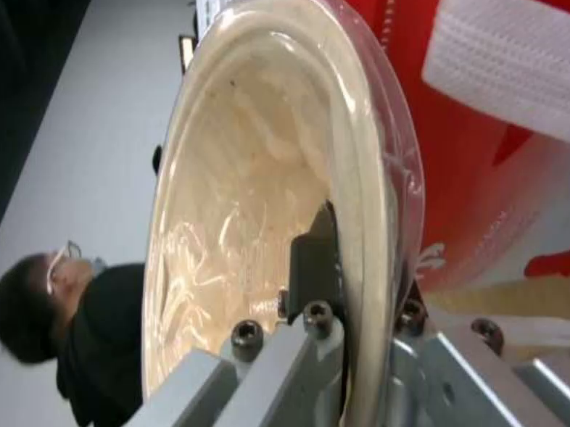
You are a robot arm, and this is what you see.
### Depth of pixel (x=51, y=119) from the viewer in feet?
11.2 feet

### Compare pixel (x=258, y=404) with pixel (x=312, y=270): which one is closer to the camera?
pixel (x=258, y=404)

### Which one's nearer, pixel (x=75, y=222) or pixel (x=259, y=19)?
pixel (x=259, y=19)

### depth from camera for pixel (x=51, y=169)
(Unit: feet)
10.5 feet

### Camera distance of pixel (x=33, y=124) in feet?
10.9 feet

